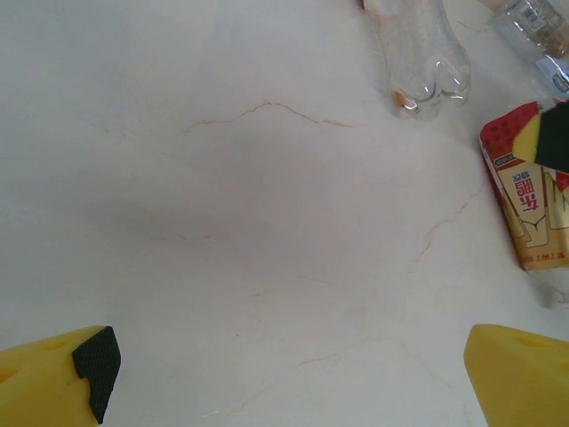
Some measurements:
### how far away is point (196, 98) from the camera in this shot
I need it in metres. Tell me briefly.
The distance from the camera to point (196, 98) is 0.215m.

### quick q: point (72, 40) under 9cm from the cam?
no

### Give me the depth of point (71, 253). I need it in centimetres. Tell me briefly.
The camera is separated from point (71, 253) by 16.1cm.

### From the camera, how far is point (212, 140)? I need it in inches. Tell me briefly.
From where the picture was taken, point (212, 140) is about 8.3in away.

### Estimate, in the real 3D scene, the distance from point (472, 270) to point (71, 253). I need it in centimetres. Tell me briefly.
Measured point to point, point (472, 270) and point (71, 253) are 27.6cm apart.

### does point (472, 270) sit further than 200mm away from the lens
yes

